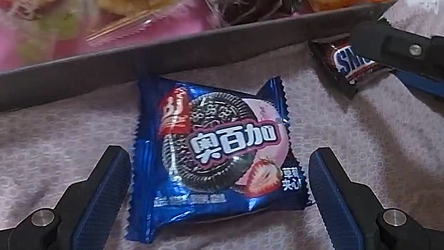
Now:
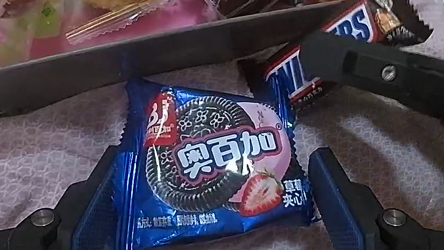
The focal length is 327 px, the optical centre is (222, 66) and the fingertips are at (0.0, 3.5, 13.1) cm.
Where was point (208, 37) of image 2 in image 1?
[213, 42]
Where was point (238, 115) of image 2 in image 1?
[243, 110]
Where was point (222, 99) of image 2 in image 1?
[229, 95]
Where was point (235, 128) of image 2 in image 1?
[240, 120]
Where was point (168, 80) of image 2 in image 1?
[179, 78]
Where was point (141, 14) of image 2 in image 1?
[153, 20]
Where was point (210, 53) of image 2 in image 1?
[216, 56]
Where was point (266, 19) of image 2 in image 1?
[266, 27]
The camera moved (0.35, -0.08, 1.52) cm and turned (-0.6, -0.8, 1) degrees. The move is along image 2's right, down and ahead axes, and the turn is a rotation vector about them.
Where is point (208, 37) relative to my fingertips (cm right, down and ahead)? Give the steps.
Match in image 1: (213, 42)
Lens distortion: small
Without the rotation = (213, 42) rotated by (0.6, 0.8, -1) degrees = (217, 39)
Parallax in x = 217 - 208 = 9 px, too small to triangulate
Depth by eye ≈ 12.2 cm
Right of the camera = (x - centre x) · depth / focal length = (208 - 222) · 12.2 / 327 = -0.5 cm
Down from the camera = (y - centre y) · depth / focal length = (37 - 66) · 12.2 / 327 = -1.1 cm
Offset = (right, down, depth) - fingertips = (-0.5, -1.1, 12.2) - (0.0, 3.5, 13.1) = (-0.5, -4.6, -0.9) cm
If I closed now, would that point be between the fingertips? no
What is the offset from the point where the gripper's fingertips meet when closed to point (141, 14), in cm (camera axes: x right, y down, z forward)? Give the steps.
Match in image 1: (153, 20)
Lens distortion: small
Without the rotation = (153, 20) rotated by (0.6, 0.8, -1) degrees = (157, 18)
Parallax in x = 157 - 141 = 16 px
Pixels from centre = 157 - 222 = -65 px
Depth = (focal length · move right - pixels from centre · move ahead) / parallax = (327 · 0.35 - (-65) · 1.52) / 16 = (114.45 - (-98.8)) / 16 = 213.25 / 16 = 13.3 cm
Right of the camera = (x - centre x) · depth / focal length = (141 - 222) · 13.3 / 327 = -3.3 cm
Down from the camera = (y - centre y) · depth / focal length = (14 - 66) · 13.3 / 327 = -2.1 cm
Offset = (right, down, depth) - fingertips = (-3.3, -2.1, 13.3) - (0.0, 3.5, 13.1) = (-3.3, -5.6, 0.2) cm
If I closed now, would that point be between the fingertips? no
